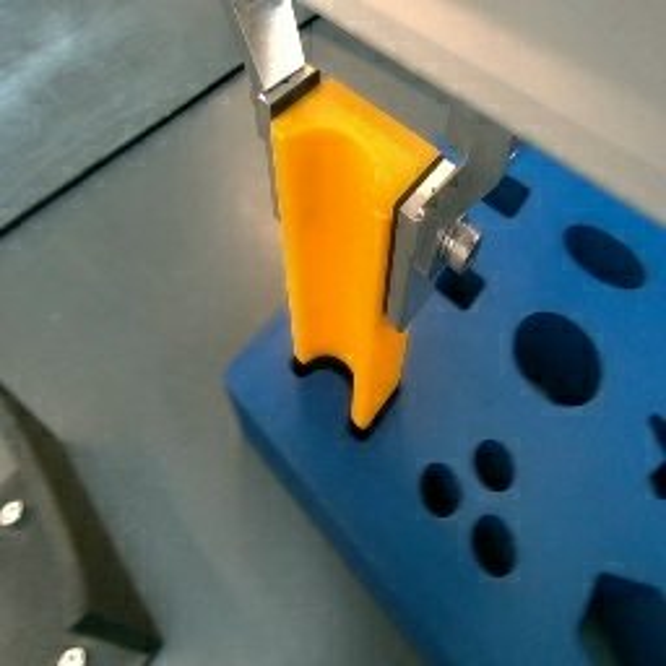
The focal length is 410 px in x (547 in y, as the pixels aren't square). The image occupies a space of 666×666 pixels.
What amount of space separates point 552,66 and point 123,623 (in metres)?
0.20

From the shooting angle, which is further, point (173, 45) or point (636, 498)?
point (173, 45)

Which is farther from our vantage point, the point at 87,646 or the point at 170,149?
the point at 170,149

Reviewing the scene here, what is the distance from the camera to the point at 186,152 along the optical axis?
36.8cm

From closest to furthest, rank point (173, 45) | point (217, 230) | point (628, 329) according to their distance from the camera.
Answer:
1. point (628, 329)
2. point (217, 230)
3. point (173, 45)

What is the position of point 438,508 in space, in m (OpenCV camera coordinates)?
(0.055, 0.064, 0.197)

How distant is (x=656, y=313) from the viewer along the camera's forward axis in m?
0.21

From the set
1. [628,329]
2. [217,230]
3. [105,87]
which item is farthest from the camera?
[105,87]

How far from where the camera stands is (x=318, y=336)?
0.18m

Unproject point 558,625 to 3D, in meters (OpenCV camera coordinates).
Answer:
(0.086, 0.081, 0.149)

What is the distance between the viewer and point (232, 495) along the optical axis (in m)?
0.23

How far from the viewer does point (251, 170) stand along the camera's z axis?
0.35m

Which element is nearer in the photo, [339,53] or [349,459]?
[349,459]

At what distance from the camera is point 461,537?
16.4cm

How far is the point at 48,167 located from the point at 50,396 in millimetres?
172

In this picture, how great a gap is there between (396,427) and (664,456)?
11.5 centimetres

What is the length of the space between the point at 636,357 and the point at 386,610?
15.2 cm

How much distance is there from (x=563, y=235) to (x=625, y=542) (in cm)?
13.1

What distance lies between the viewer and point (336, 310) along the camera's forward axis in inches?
6.76

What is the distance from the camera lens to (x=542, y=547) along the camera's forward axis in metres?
0.16

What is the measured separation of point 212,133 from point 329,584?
0.31 m

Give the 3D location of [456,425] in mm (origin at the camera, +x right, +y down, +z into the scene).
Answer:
(60, 32, 186)

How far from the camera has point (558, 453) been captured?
0.18m
